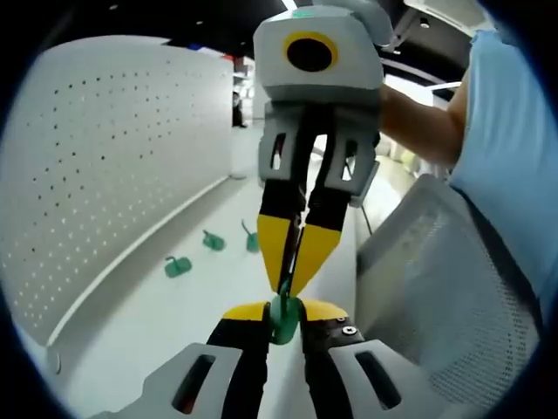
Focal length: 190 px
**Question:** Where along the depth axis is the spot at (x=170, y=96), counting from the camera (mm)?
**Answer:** 261 millimeters.

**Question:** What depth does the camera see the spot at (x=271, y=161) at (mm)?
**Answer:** 112 millimeters.

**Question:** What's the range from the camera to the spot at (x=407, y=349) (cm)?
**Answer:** 12.5 centimeters.

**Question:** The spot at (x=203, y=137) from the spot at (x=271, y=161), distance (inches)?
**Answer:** 15.0 inches.

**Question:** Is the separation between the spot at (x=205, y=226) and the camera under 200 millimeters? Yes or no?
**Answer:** No.

